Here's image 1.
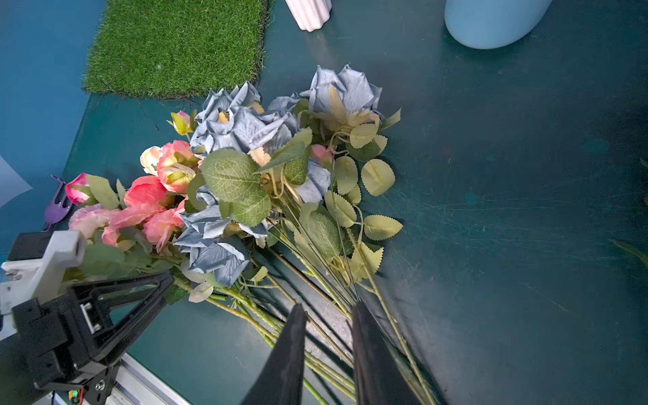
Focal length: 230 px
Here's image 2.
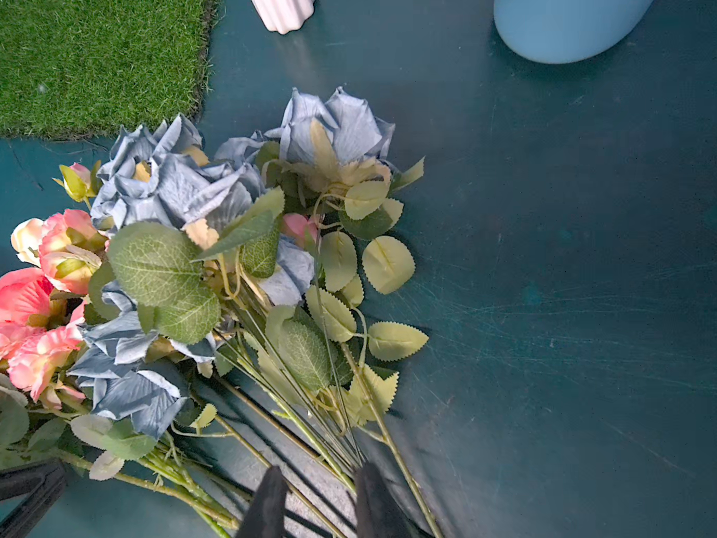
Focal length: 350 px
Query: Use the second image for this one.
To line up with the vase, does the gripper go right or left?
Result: right
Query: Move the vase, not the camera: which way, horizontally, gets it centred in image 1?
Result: left
